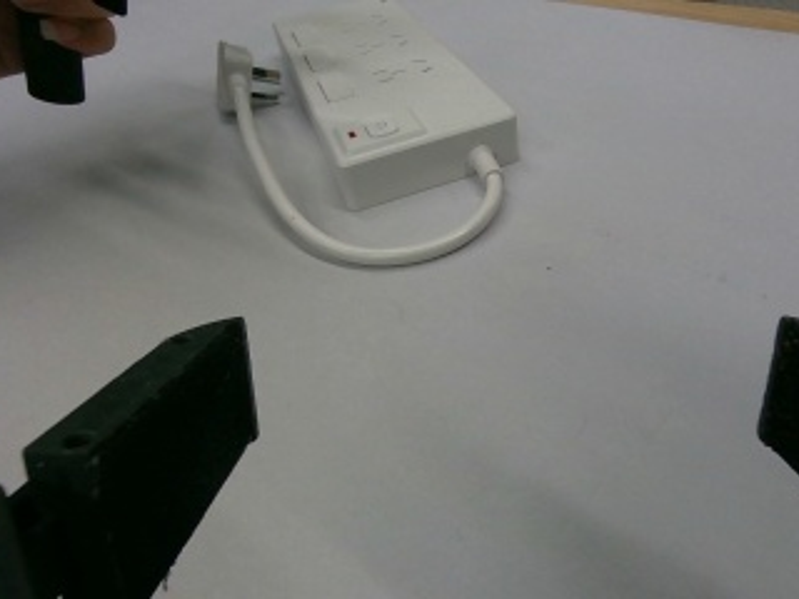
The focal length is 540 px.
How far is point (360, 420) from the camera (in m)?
0.170
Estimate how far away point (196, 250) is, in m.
0.240
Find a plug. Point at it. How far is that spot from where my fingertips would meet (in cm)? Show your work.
Where the fingertips would meet: pixel (498, 330), depth ~ 11.2 cm
Plug: pixel (233, 56), depth ~ 30.7 cm
Ahead = object depth - fingertip depth = 30.7 - 11.2 = 19.5 cm
Right of the fingertips ~ -13.5 cm
Down from the fingertips ~ -14.5 cm
Distance = sqrt(ahead**2 + right**2 + down**2) = sqrt(19.5**2 + (-13.5)**2 + (-14.5)**2) = 27.8 cm
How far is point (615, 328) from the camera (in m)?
0.186
